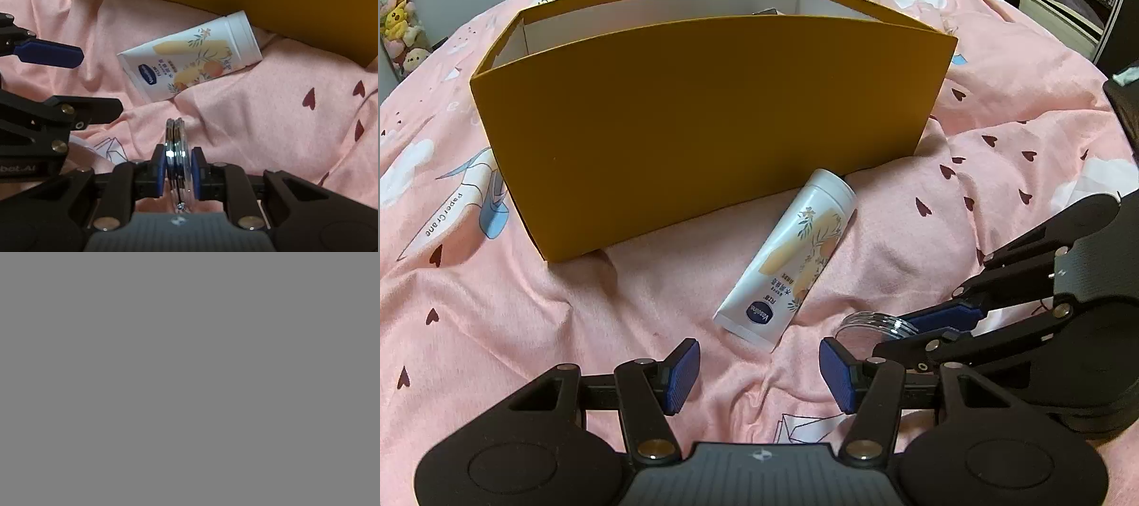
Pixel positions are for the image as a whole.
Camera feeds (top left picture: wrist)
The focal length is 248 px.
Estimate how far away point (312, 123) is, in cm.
14.4
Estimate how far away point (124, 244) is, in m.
0.047
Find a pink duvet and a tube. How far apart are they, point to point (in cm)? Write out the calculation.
Pink duvet: at (299, 109), depth ~ 15.0 cm
Tube: at (193, 60), depth ~ 18.5 cm
Offset in the image plane ~ 7.7 cm
Depth offset = 18.5 - 15.0 = 3.5 cm
Total distance = sqrt(offset in the image plane**2 + depth offset**2) = sqrt(7.7**2 + 3.5**2) = 8.5 cm
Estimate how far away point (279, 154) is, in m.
0.146
